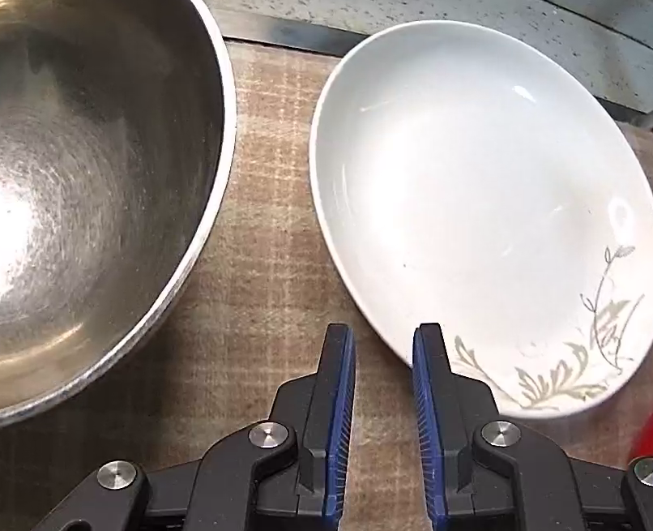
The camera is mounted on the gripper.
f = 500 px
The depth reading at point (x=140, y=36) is 12.7 cm.
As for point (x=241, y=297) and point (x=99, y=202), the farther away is point (x=241, y=297).
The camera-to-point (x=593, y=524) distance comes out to 6.5 cm.
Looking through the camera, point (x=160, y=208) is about 12.8 cm away.
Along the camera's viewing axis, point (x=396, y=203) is 20.0 cm out.
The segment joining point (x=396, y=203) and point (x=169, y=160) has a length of 10.2 cm.
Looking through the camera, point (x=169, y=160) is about 12.7 cm away.
